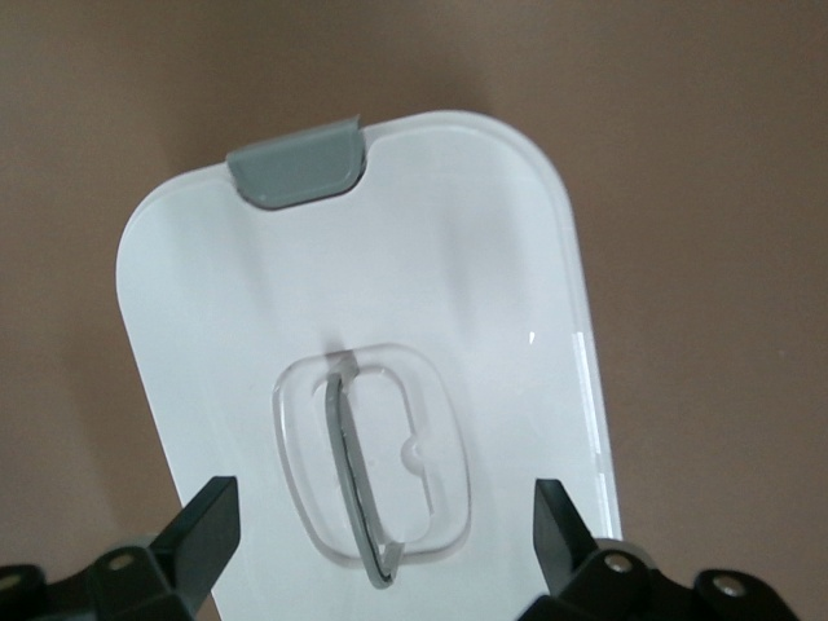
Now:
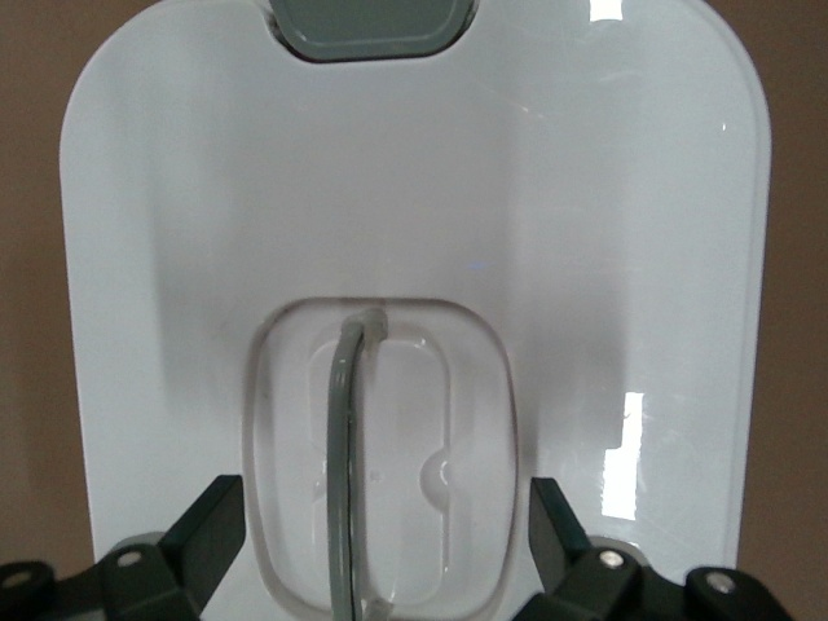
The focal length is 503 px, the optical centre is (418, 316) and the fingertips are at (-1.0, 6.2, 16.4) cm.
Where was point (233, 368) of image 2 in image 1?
[264, 412]
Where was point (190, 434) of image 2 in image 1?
[245, 460]
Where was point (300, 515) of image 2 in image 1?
[329, 498]
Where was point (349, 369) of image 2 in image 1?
[338, 400]
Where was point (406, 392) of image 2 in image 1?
[379, 405]
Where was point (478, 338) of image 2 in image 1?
[417, 363]
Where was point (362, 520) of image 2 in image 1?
[369, 493]
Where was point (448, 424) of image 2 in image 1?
[411, 420]
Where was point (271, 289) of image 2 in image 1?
[278, 357]
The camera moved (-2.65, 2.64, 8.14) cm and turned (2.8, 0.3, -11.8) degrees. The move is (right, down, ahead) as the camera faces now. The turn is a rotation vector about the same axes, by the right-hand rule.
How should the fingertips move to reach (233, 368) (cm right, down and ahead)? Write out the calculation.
Same point in image 1: (264, 412)
Lens distortion: small
With the camera's turn undone = (264, 412) rotated by (-2.8, -0.3, 11.8) degrees = (241, 403)
Shift in y = 403 - 368 = 35 px
Pixels from centre = 403 - 316 = 87 px
Depth = (focal length * move down - pixels from centre * move ahead) / shift = (503 * 2.64 - 87 * 8.14) / 35 = (1327.92 - 708.18) / 35 = 619.74 / 35 = 17.7 cm
Right of the camera = (x - centre x) * depth / focal length = (233 - 418) * 17.7 / 503 = -6.5 cm
Down from the camera = (y - centre y) * depth / focal length = (368 - 316) * 17.7 / 503 = 1.8 cm
Offset = (right, down, depth) - fingertips = (-6.5, 1.8, 17.7) - (-1.0, 6.2, 16.4) = (-5.5, -4.4, 1.3) cm
Between the fingers? no
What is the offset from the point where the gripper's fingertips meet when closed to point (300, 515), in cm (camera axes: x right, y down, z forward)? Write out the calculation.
Same point in image 1: (329, 498)
Lens distortion: small
With the camera's turn undone = (329, 498) rotated by (-2.8, -0.3, 11.8) degrees = (286, 503)
Shift in x = 286 - 300 = -14 px
Pixels from centre = 286 - 418 = -132 px
Depth = (focal length * move right - pixels from centre * move ahead) / shift = (503 * (-2.65) - (-132) * 8.14) / (-14) = (-1332.95 - (-1074.48)) / (-14) = -258.47 / (-14) = 18.5 cm
Right of the camera = (x - centre x) * depth / focal length = (300 - 418) * 18.5 / 503 = -4.3 cm
Down from the camera = (y - centre y) * depth / focal length = (515 - 316) * 18.5 / 503 = 7.3 cm
Offset = (right, down, depth) - fingertips = (-4.3, 7.3, 18.5) - (-1.0, 6.2, 16.4) = (-3.3, 1.1, 2.1) cm
Between the fingers? no
